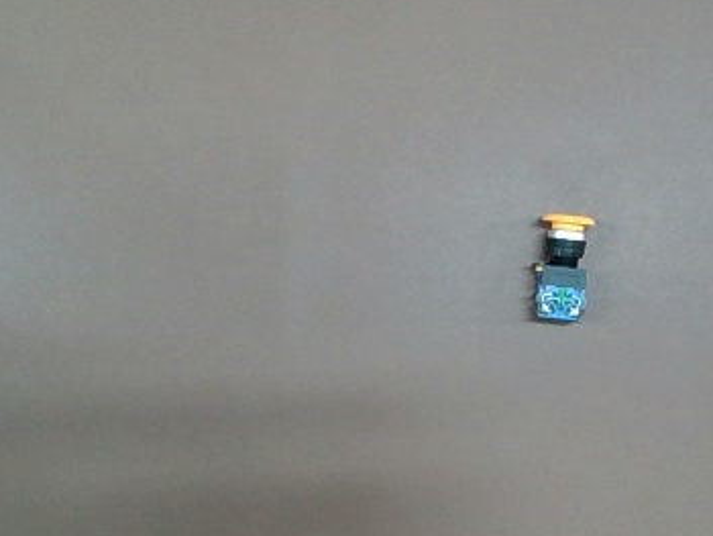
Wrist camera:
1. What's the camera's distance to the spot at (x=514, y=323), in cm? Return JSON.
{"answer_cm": 59.0}
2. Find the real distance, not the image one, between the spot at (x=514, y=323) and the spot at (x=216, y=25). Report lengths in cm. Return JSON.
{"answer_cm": 31.8}
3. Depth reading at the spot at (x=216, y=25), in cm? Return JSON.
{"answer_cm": 62.3}
